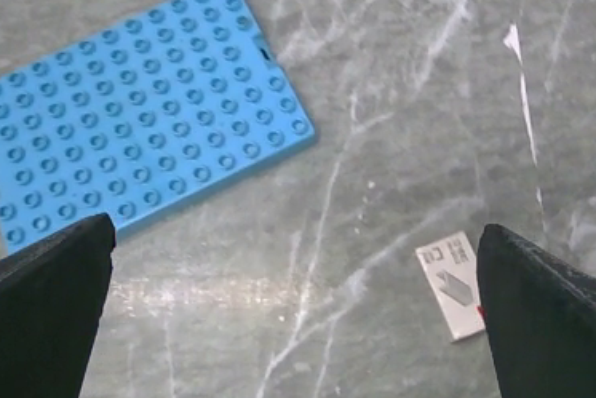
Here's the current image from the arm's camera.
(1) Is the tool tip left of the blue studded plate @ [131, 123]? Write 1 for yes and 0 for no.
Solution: 0
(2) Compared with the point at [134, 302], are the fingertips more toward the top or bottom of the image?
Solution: top
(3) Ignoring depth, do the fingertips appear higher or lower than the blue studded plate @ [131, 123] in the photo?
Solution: lower
